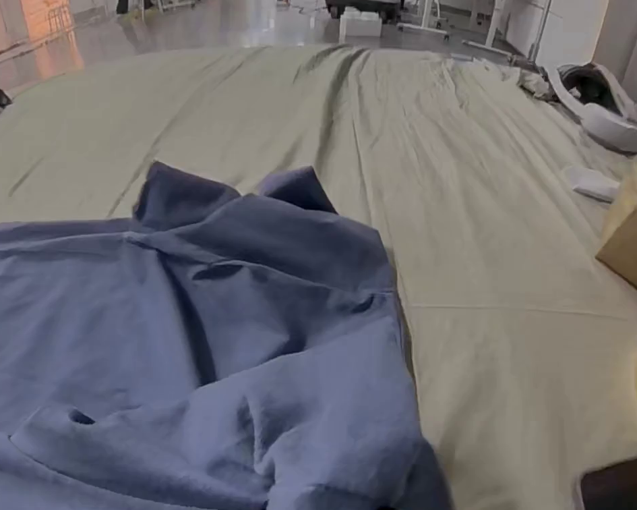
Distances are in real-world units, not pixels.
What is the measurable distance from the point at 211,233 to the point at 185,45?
3514 mm

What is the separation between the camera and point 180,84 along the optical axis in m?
0.630

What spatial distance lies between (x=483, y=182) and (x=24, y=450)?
0.477 m

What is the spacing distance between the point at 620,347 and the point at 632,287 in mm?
96

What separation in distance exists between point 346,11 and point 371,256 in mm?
3767

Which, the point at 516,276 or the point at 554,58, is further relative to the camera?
the point at 554,58

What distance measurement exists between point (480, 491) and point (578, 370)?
133mm

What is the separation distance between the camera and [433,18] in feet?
11.171

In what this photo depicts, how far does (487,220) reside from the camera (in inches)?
14.26

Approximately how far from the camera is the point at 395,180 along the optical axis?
0.401 m

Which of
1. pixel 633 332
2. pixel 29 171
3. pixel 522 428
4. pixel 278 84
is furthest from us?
pixel 278 84

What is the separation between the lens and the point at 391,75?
26.34 inches

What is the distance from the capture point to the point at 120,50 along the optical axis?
126.49 inches

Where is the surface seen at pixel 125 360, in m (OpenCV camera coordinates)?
(-0.135, 0.068, 0.238)

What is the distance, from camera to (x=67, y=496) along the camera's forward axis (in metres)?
0.147

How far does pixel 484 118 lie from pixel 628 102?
0.314m

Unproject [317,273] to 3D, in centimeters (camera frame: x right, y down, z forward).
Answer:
(-0.1, 1.3, 28.1)

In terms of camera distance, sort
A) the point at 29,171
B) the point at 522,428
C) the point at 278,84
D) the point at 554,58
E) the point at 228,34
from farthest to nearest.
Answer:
1. the point at 228,34
2. the point at 554,58
3. the point at 278,84
4. the point at 29,171
5. the point at 522,428

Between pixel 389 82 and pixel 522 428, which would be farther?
pixel 389 82

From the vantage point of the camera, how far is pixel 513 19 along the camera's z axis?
10.376 ft

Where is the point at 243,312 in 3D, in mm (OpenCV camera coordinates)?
(-52, 38, 260)

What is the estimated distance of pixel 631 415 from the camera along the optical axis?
21.4cm

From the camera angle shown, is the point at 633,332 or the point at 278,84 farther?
the point at 278,84
